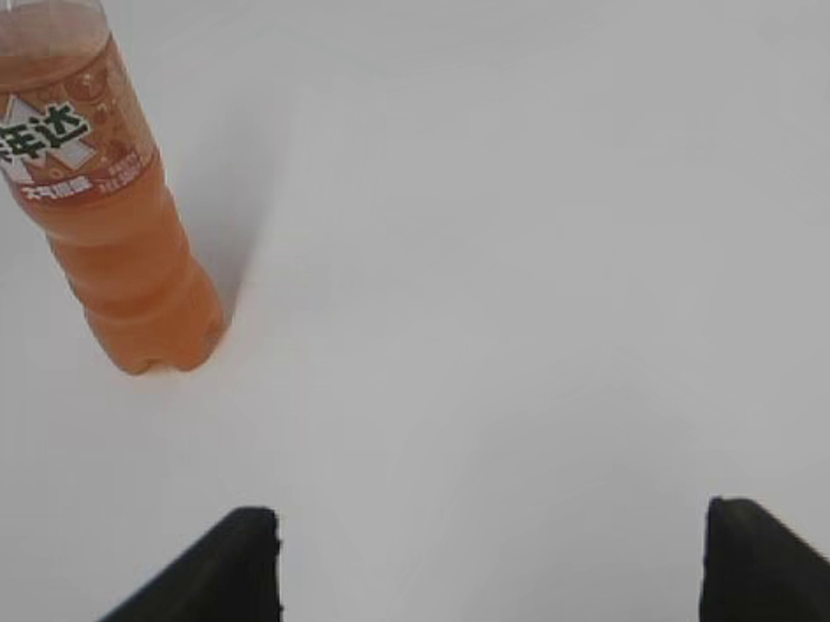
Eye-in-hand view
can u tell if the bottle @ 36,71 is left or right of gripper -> left
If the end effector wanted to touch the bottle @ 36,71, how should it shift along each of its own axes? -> Left by 16.5 centimetres, then up by 4.7 centimetres, then forward by 24.8 centimetres
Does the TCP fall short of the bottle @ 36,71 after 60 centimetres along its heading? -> No
